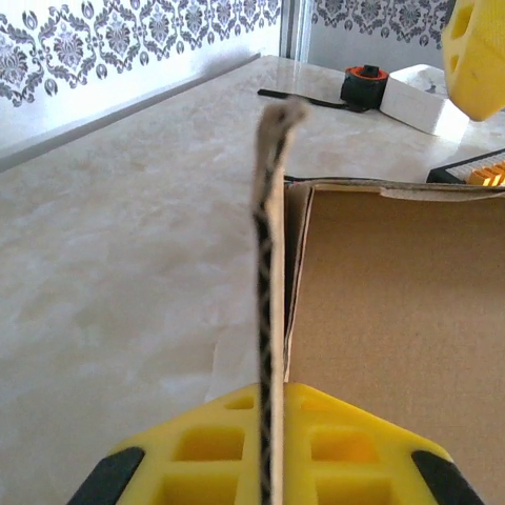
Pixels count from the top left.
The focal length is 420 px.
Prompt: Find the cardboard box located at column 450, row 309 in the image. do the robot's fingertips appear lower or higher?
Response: lower

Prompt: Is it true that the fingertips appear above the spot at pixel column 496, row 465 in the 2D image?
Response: yes

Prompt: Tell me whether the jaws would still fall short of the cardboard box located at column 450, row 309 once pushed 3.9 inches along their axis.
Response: no

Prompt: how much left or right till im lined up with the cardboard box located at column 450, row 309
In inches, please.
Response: right 2.2 inches

